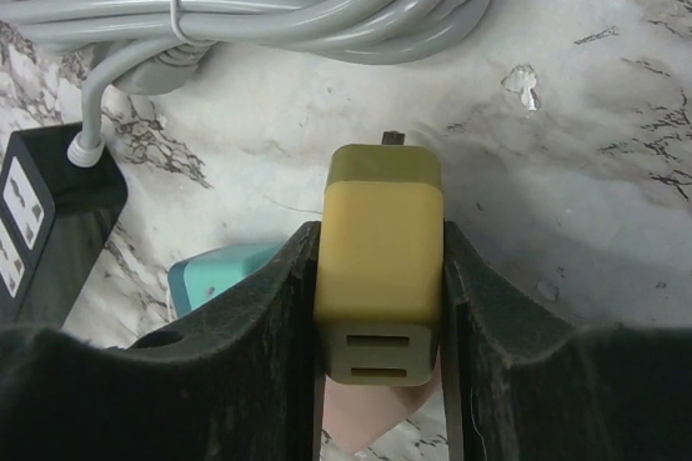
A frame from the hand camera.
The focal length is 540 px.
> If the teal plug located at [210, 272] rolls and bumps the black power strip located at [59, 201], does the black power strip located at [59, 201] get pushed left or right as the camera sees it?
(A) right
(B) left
B
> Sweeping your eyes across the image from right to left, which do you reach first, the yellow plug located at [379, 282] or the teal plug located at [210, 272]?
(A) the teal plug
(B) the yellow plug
B
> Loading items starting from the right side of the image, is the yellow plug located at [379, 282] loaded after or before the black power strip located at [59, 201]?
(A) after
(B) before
B
